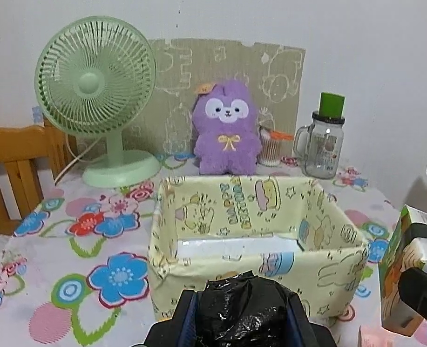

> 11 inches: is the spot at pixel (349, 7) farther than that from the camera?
Yes
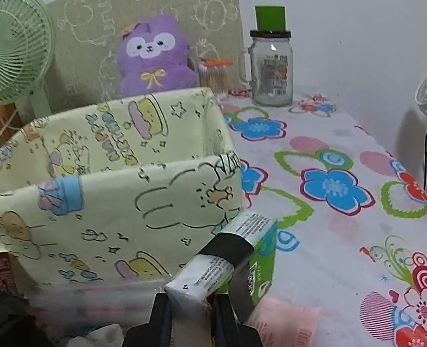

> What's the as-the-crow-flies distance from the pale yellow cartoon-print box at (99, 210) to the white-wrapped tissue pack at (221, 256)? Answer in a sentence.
The pale yellow cartoon-print box at (99, 210) and the white-wrapped tissue pack at (221, 256) sit about 2.9 inches from each other.
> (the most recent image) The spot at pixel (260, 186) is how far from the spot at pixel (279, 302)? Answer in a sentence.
The 3D distance between the spot at pixel (279, 302) and the spot at pixel (260, 186) comes to 5.3 inches.
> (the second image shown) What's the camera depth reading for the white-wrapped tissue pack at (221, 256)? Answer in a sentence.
Looking through the camera, the white-wrapped tissue pack at (221, 256) is about 4.7 inches away.
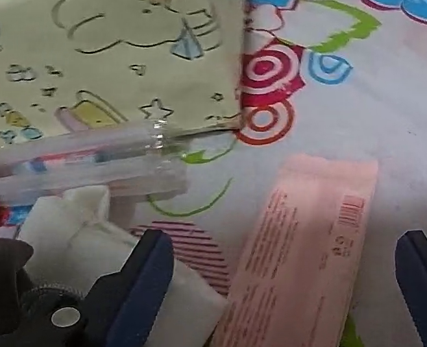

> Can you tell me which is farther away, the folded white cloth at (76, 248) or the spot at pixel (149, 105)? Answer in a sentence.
Given the folded white cloth at (76, 248) and the spot at pixel (149, 105), the farther one from the lens is the spot at pixel (149, 105).
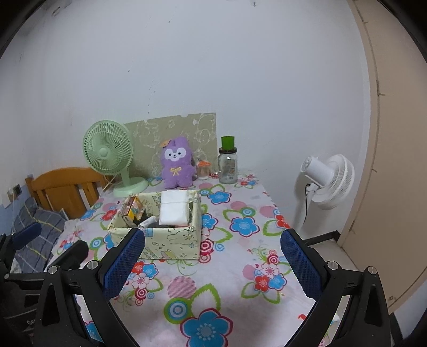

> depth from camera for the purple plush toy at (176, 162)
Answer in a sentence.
The distance between the camera and the purple plush toy at (176, 162) comes out to 25.3 inches.
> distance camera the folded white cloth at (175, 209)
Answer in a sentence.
By my estimate, the folded white cloth at (175, 209) is 15.1 inches from the camera.
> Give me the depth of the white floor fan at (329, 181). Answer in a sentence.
Measured from the camera, the white floor fan at (329, 181) is 24.6 inches away.
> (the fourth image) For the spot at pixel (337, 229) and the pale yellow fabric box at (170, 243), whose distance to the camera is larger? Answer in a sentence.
Of the spot at pixel (337, 229) and the pale yellow fabric box at (170, 243), the one farther from the camera is the spot at pixel (337, 229).
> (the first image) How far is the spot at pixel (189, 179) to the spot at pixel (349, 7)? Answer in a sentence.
As the crow flies, the spot at pixel (189, 179) to the spot at pixel (349, 7) is 24.1 inches.
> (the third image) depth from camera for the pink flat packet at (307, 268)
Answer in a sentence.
Relative to the camera, the pink flat packet at (307, 268) sits at a depth of 5.3 inches.
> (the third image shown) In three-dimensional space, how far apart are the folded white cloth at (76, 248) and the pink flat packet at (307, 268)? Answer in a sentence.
A straight line from the folded white cloth at (76, 248) to the pink flat packet at (307, 268) would be 3.3 inches long.
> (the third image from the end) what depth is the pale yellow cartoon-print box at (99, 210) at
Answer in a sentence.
In camera coordinates, the pale yellow cartoon-print box at (99, 210) has a depth of 5.8 inches.
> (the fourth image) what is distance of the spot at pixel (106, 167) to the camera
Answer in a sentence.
The depth at the spot at pixel (106, 167) is 20.3 inches.
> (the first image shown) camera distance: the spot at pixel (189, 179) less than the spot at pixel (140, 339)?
No
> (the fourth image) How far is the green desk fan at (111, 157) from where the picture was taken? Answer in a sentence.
The green desk fan at (111, 157) appears at a camera distance of 19.8 inches.
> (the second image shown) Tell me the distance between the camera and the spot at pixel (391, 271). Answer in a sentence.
The estimated depth of the spot at pixel (391, 271) from the camera is 7.3 inches.
